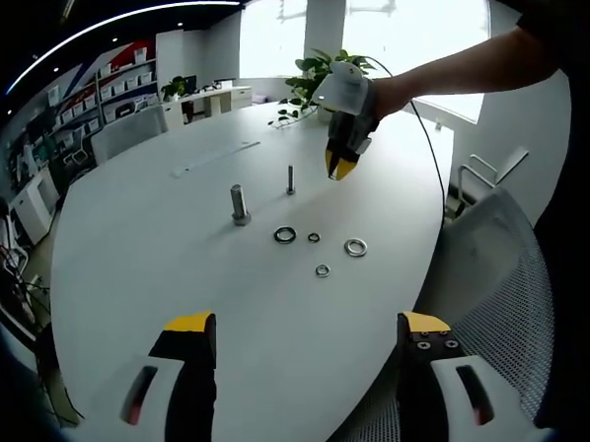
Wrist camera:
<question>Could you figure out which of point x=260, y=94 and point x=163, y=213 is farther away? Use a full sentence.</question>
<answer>When point x=260, y=94 and point x=163, y=213 are compared by camera distance, the farther is point x=260, y=94.</answer>
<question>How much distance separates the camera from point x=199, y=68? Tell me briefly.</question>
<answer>Looking through the camera, point x=199, y=68 is about 306.9 centimetres away.</answer>
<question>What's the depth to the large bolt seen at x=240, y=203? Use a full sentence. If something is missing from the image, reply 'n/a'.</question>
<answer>From where the picture was taken, the large bolt seen at x=240, y=203 is about 31.9 centimetres away.</answer>
